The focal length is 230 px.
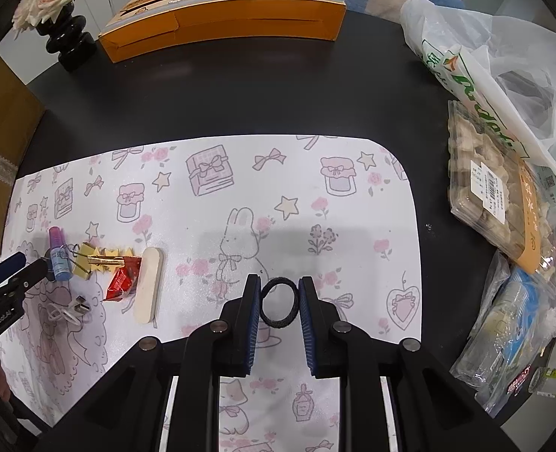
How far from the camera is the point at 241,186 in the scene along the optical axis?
0.649 feet

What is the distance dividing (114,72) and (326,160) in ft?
1.10

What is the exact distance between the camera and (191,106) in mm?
215

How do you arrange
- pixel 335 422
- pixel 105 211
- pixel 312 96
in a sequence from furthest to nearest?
1. pixel 312 96
2. pixel 105 211
3. pixel 335 422

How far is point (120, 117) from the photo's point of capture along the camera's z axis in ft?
0.69

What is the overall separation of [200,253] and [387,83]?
0.966 feet

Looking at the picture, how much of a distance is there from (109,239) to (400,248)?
0.895 feet

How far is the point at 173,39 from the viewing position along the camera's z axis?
0.739 ft

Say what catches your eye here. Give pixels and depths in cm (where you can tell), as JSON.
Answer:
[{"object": "snack tray", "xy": [493, 188]}, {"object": "black hair tie", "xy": [279, 305]}, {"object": "wooden stick", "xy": [148, 281], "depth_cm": 16.8}, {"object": "candy", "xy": [122, 281], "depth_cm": 15.2}]

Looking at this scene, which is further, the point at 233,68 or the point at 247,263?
the point at 233,68

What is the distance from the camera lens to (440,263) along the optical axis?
19.3 cm

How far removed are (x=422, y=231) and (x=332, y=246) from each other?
97mm

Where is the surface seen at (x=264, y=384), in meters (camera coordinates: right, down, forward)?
(-0.011, 0.132, 0.164)

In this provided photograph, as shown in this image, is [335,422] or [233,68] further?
[233,68]

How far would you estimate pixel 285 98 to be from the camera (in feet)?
0.72

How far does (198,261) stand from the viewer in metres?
0.18

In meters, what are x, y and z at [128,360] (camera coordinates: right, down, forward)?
(-0.049, 0.043, 0.055)

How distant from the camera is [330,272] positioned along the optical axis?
0.19 m
